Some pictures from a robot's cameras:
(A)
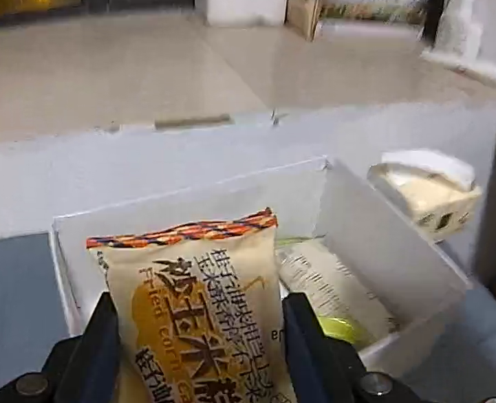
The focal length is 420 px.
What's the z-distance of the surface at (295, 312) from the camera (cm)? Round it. 11 cm
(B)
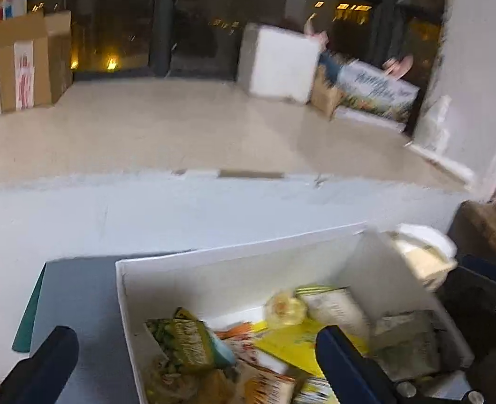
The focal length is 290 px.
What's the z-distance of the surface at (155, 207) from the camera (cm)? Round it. 33 cm
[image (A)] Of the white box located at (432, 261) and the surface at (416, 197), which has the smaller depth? the white box located at (432, 261)
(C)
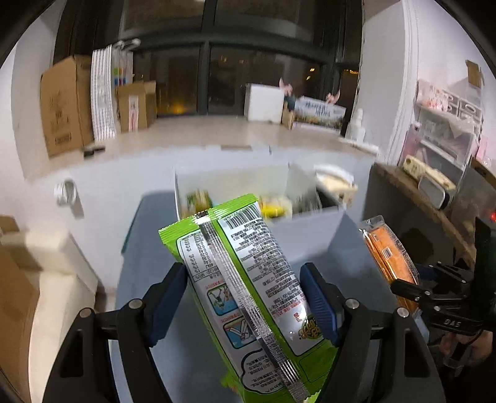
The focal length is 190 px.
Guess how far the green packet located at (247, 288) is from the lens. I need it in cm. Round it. 10 cm
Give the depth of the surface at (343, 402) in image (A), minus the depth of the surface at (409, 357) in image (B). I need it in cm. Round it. -14 cm
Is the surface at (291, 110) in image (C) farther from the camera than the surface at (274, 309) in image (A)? yes
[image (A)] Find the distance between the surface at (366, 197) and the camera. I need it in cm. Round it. 40 cm
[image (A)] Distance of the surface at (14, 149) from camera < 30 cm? no
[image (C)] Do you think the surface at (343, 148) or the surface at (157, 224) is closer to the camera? the surface at (157, 224)
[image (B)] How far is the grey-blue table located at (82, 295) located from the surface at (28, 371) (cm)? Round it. 28 cm
